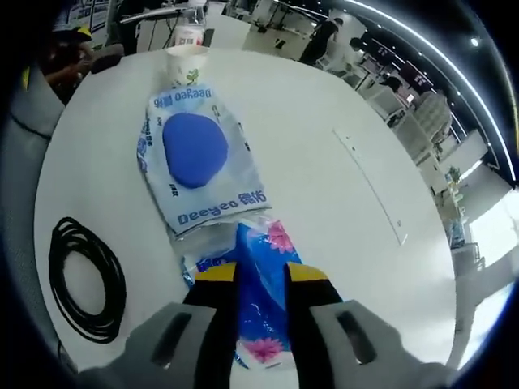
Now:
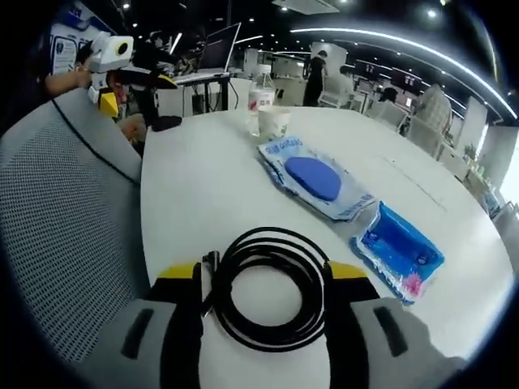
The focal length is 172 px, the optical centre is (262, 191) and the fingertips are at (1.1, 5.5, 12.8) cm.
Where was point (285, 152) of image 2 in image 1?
[179, 106]
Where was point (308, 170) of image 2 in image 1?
[184, 136]
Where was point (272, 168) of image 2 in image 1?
[146, 127]
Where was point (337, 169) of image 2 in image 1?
[233, 140]
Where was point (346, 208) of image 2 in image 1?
[195, 209]
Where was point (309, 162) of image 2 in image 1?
[199, 124]
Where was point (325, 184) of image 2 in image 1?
[195, 161]
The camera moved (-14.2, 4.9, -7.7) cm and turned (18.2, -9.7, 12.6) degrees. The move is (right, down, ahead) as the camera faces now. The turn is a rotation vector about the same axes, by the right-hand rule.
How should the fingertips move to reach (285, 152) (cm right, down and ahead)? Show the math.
Match in image 1: (179, 106)
Lens distortion: too large to triangulate
Depth by eye: about 32.3 cm
Right of the camera: about 4.5 cm
Down from the camera: about -7.4 cm
Offset = (right, down, depth) - fingertips = (4.5, -7.4, 32.3) - (1.1, 5.5, 12.8) = (3.4, -12.9, 19.5) cm
Is that point where the fingertips would close? no
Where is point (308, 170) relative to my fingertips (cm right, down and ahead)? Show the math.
Match in image 1: (184, 136)
Lens distortion: too large to triangulate
Depth by eye: about 28.3 cm
Right of the camera: about 7.9 cm
Down from the camera: about -3.5 cm
Offset = (right, down, depth) - fingertips = (7.9, -3.5, 28.3) - (1.1, 5.5, 12.8) = (6.8, -9.0, 15.5) cm
Is that point where the fingertips would close? no
